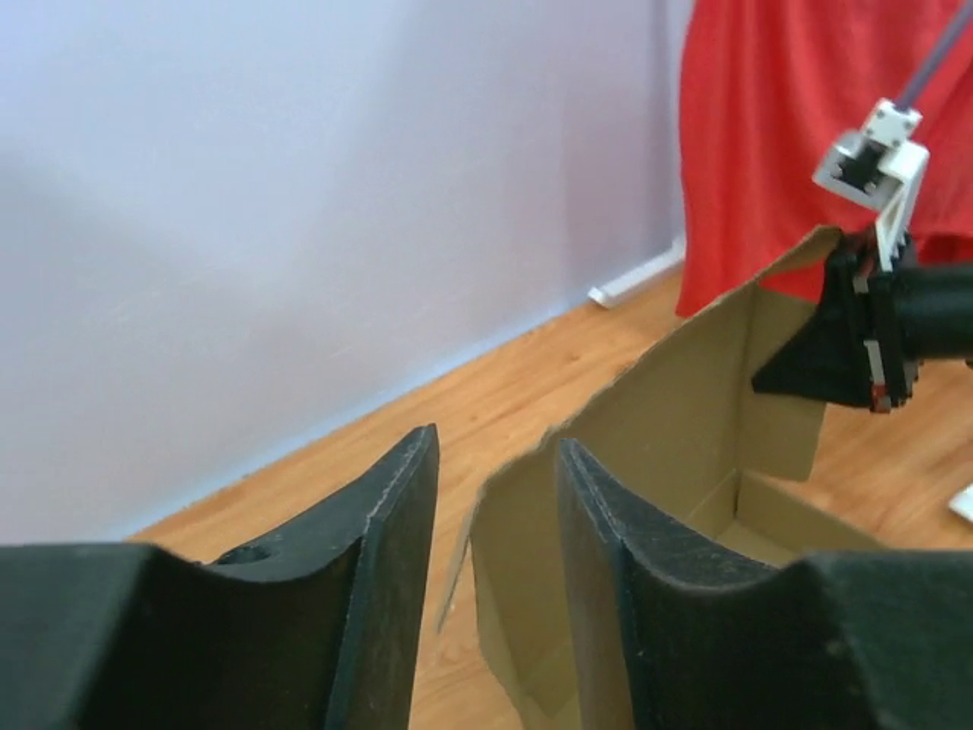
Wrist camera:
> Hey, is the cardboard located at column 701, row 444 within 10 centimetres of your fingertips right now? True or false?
false
